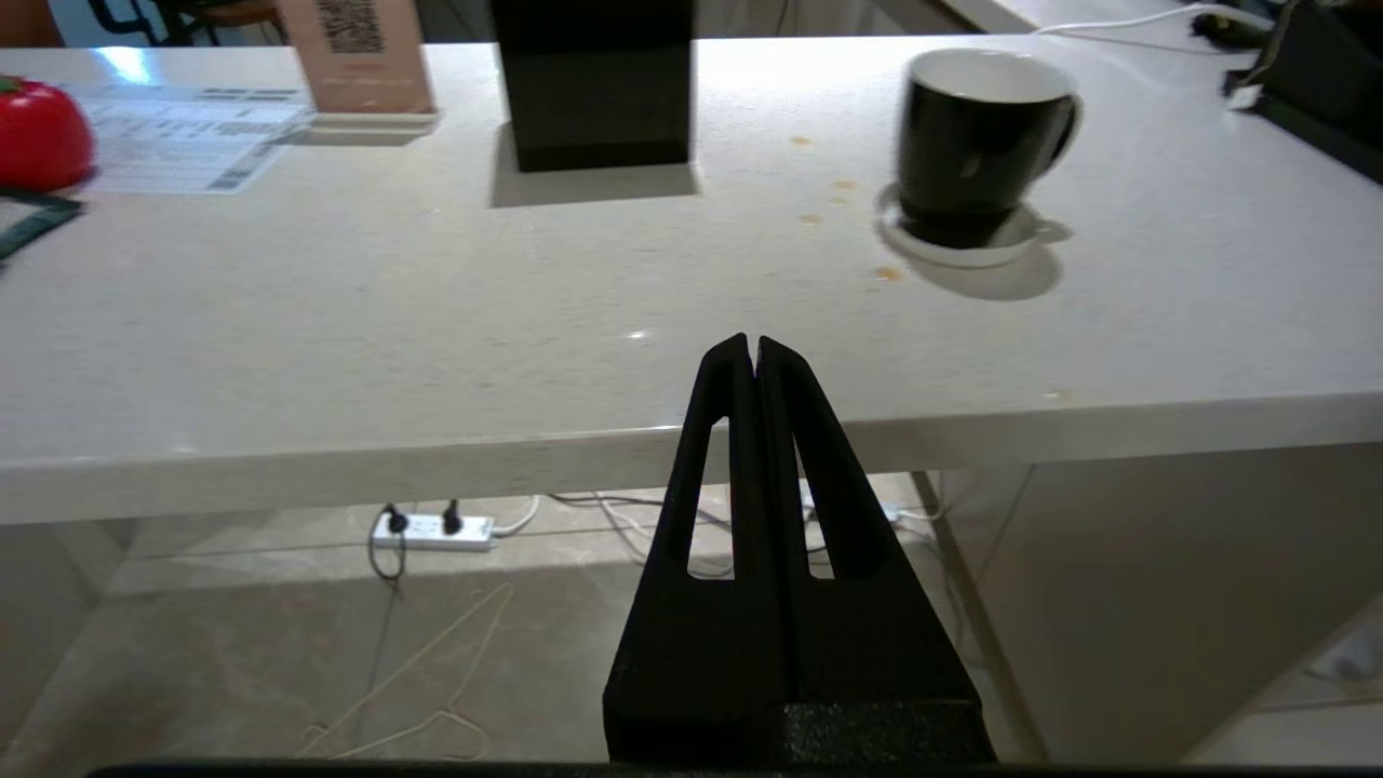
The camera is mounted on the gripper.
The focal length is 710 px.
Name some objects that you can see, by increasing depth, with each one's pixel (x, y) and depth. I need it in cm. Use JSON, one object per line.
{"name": "black mug", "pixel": [979, 126], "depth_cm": 38.0}
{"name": "white saucer", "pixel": [1017, 235], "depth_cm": 44.0}
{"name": "black box", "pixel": [589, 83], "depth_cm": 49.1}
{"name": "black box", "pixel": [1321, 81], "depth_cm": 56.0}
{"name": "white paper sheet", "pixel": [150, 139], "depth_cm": 57.3}
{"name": "white power strip", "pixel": [423, 532], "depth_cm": 134.6}

